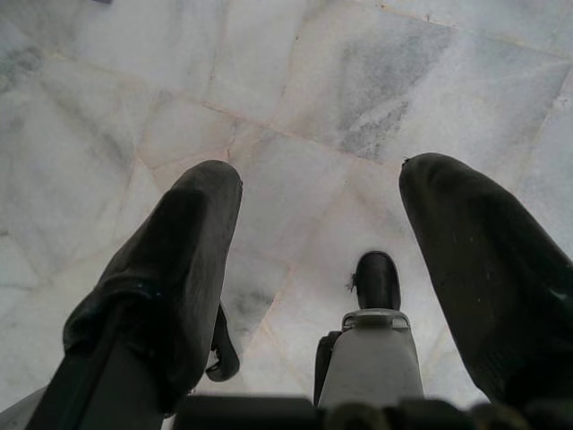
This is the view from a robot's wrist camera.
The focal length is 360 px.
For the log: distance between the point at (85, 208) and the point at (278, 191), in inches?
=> The distance is about 17.2 inches.
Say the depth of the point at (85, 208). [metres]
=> I'd estimate 0.780 metres.
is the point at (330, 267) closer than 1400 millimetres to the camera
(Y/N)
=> Y
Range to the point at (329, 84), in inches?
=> I'd estimate 25.2 inches.
